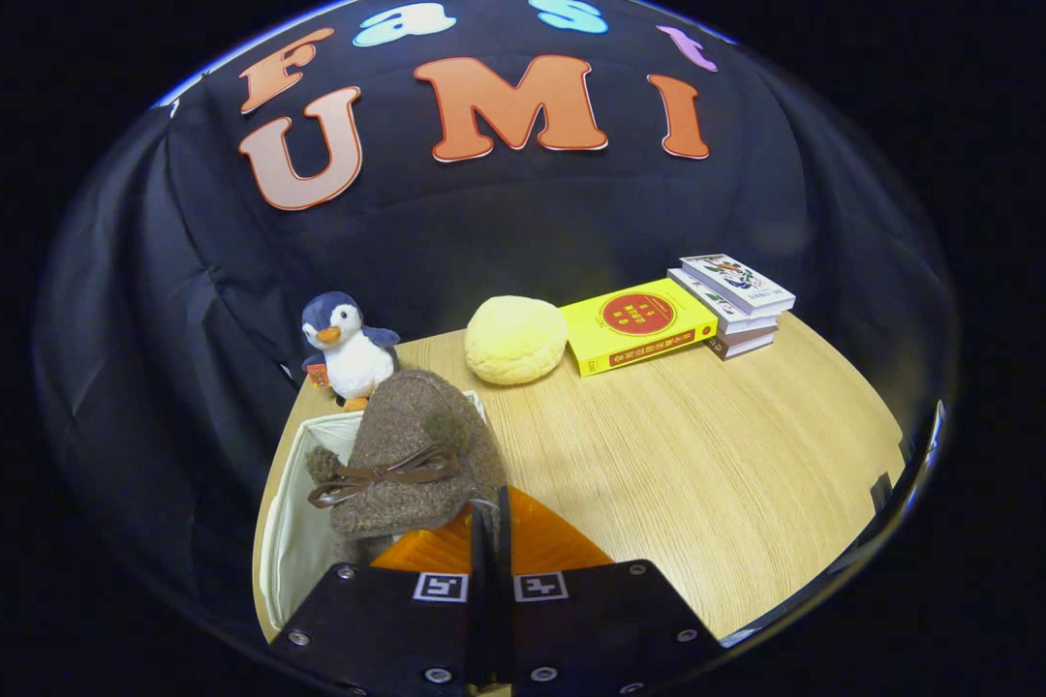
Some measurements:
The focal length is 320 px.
The span of the yellow bun-shaped cushion near (516, 327) from edge to edge is 5.8 inches.
Relative to the camera, the yellow book near (650, 318) sits at a depth of 19.5 inches.
The camera is separated from the yellow bun-shaped cushion near (516, 327) by 17.4 inches.
